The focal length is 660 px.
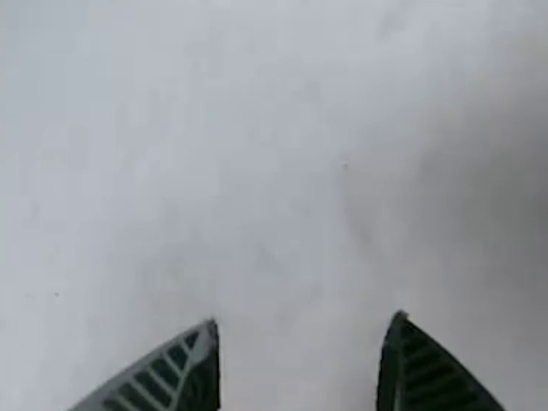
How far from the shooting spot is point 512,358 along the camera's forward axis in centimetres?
13.5

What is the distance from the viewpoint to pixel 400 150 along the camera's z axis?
165 millimetres

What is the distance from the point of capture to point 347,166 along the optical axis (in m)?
0.172

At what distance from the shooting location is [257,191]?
0.600ft

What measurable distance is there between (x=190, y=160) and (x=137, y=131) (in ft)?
0.088

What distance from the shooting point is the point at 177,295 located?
0.179 metres

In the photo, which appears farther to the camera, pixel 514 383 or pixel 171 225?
pixel 171 225

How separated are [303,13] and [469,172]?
76 mm

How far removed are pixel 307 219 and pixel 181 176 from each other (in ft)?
0.154

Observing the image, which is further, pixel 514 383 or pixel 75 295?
pixel 75 295

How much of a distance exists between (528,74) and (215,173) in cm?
8.6

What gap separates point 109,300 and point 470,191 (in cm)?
10.4

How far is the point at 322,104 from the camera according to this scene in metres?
0.184

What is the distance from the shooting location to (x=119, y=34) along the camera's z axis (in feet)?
0.774

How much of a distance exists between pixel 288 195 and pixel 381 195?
26 mm

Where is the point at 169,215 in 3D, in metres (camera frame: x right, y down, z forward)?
(-0.031, 0.003, 0.194)

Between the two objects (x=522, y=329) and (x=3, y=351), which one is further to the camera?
(x=3, y=351)

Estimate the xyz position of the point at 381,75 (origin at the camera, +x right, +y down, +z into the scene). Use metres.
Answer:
(0.028, -0.034, 0.177)

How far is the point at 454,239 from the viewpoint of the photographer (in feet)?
0.489

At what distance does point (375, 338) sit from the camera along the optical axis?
0.491 feet

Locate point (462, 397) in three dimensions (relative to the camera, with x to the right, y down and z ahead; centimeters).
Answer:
(3.0, 3.1, 10.7)
